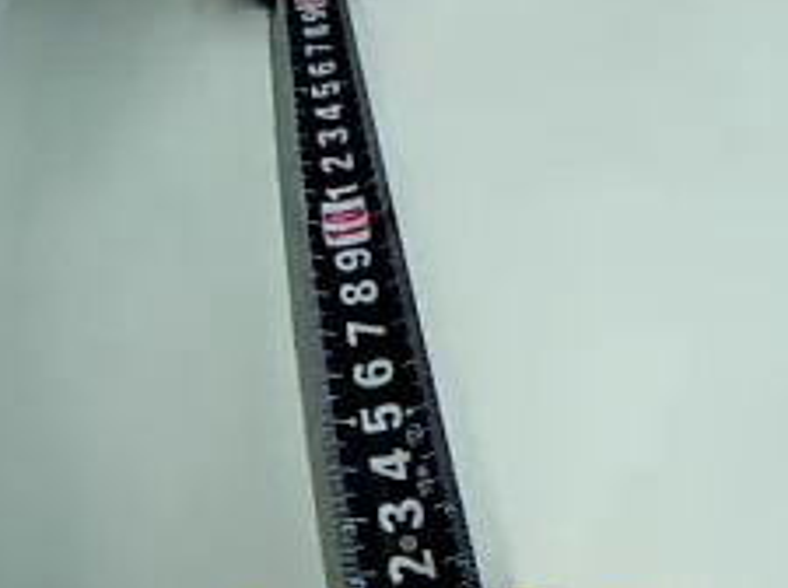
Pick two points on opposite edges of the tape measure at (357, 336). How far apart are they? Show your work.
True span ≈ 2.5 cm
Edges: (302, 350), (414, 323)
Span in the image = √((414 - 302)² + (350 - 323)²) = 115 px
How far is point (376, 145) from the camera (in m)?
0.189
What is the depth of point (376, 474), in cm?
13.4
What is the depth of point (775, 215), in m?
0.177
